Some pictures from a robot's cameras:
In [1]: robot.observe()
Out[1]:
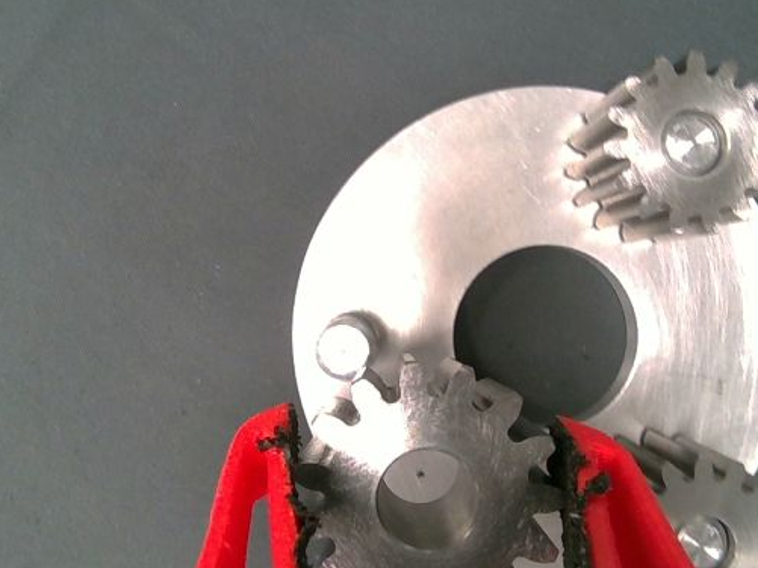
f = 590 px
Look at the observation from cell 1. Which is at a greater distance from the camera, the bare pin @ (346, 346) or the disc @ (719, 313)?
the disc
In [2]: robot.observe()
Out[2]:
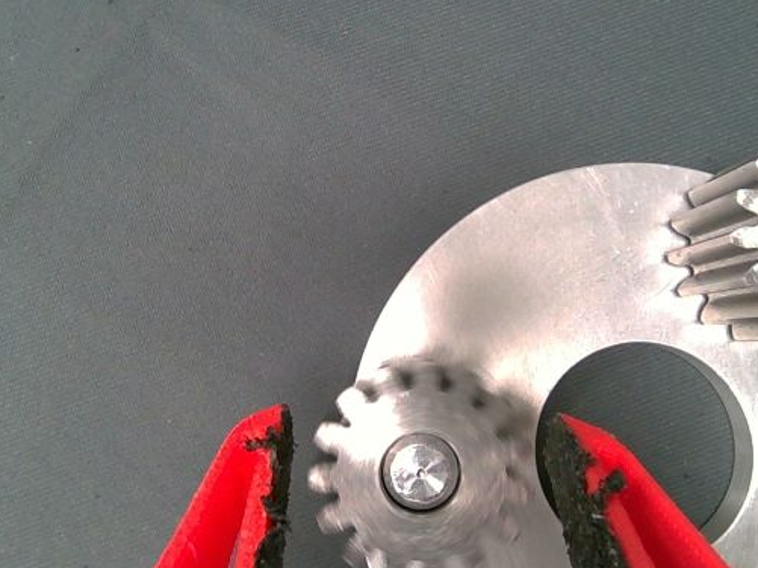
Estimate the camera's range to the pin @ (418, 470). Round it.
11cm
